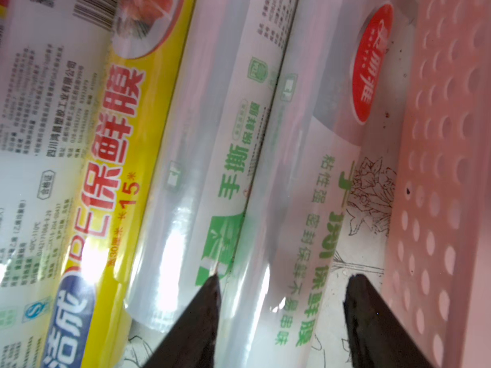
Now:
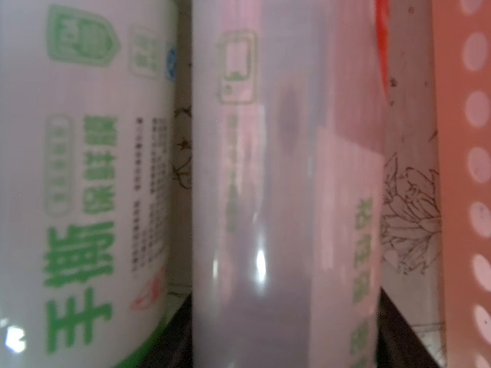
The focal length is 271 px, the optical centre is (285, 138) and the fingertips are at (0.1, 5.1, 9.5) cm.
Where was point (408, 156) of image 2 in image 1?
[388, 161]
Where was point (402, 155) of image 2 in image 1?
[385, 159]
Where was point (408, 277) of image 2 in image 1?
[377, 235]
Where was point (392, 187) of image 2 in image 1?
[376, 177]
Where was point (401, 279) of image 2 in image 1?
[372, 236]
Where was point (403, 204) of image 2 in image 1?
[381, 189]
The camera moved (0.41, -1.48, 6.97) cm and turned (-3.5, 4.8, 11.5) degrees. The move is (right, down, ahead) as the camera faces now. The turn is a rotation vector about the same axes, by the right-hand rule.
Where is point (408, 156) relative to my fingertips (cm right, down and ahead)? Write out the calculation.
In image 1: (388, 161)
Lens distortion: small
Corrected for the turn = (388, 161) rotated by (3.5, -4.8, -11.5) degrees = (364, 126)
Disparity in x = 364 - 408 = -44 px
Pixels from centre = 364 - 285 = 79 px
Depth = (focal length · move right - pixels from centre · move ahead) / disparity = (271 · 0.41 - 79 · 6.97) / (-44) = (111.11 - 550.63) / (-44) = -439.52 / (-44) = 10.0 cm
Right of the camera = (x - centre x) · depth / focal length = (408 - 285) · 10.0 / 271 = 4.5 cm
Down from the camera = (y - centre y) · depth / focal length = (156 - 138) · 10.0 / 271 = 0.7 cm
Offset = (right, down, depth) - fingertips = (4.5, 0.7, 10.0) - (0.1, 5.1, 9.5) = (4.4, -4.4, 0.5) cm
Would closing now pinch that exact spot? no
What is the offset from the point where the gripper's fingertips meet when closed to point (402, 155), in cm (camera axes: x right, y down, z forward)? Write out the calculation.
In image 1: (385, 159)
Lens distortion: small
Corrected for the turn = (385, 159) rotated by (3.5, -4.8, -11.5) degrees = (360, 125)
Disparity in x = 360 - 402 = -42 px
Pixels from centre = 360 - 285 = 75 px
Depth = (focal length · move right - pixels from centre · move ahead) / disparity = (271 · 0.41 - 75 · 6.97) / (-42) = (111.11 - 522.75) / (-42) = -411.64 / (-42) = 9.8 cm
Right of the camera = (x - centre x) · depth / focal length = (402 - 285) · 9.8 / 271 = 4.2 cm
Down from the camera = (y - centre y) · depth / focal length = (155 - 138) · 9.8 / 271 = 0.6 cm
Offset = (right, down, depth) - fingertips = (4.2, 0.6, 9.8) - (0.1, 5.1, 9.5) = (4.1, -4.5, 0.3) cm
Would closing now pinch that exact spot? no
